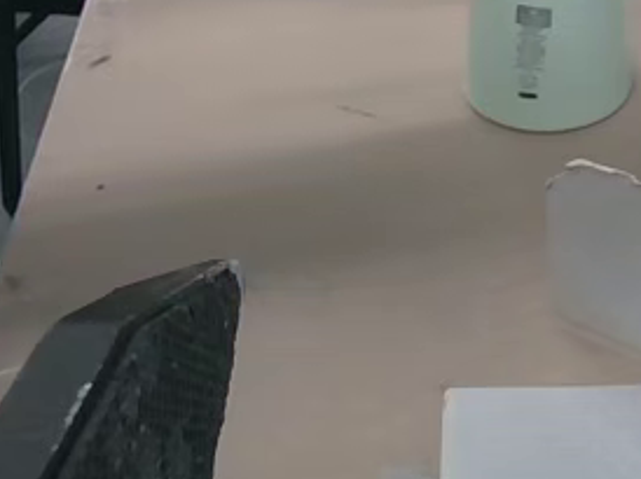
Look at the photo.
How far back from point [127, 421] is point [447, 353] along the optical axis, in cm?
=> 24.8 centimeters
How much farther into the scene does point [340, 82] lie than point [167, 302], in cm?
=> 38.3 centimeters
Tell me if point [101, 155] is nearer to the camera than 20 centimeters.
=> nope
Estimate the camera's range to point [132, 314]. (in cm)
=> 8.2 centimeters
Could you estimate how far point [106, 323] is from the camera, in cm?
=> 8.0 centimeters
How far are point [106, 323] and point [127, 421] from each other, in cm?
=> 0.9 centimeters
